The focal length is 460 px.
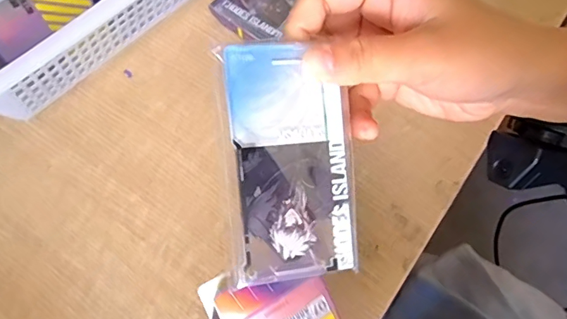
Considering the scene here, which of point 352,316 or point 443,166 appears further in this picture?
point 443,166

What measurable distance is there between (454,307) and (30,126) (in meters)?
0.47

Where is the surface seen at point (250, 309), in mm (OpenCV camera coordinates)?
(-17, 78, 241)

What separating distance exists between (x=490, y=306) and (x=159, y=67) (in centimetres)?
42.5

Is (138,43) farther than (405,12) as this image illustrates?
Yes

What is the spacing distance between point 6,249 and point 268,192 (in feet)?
0.96

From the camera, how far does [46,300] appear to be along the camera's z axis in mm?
370

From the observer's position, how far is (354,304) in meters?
0.37

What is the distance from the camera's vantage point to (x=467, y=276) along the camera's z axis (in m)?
0.55

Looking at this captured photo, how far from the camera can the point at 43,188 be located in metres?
0.40

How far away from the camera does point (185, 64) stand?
1.498 feet

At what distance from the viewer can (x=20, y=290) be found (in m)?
0.37

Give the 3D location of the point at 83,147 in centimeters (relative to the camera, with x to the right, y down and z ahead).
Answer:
(-18.1, -1.1, 41.9)

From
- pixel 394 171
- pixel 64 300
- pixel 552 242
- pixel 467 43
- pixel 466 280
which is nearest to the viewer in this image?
pixel 467 43

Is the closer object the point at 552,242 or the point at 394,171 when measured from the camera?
the point at 394,171

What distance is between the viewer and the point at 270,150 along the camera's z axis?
199mm

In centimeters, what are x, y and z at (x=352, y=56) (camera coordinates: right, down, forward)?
(2.8, -4.2, 18.9)

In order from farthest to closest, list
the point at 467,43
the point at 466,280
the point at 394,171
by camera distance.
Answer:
the point at 466,280 → the point at 394,171 → the point at 467,43

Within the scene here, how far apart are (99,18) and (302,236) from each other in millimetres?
325

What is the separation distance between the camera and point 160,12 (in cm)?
45.1

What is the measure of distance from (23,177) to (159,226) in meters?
0.13

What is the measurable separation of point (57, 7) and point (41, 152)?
0.417 ft

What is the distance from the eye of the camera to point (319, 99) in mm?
203
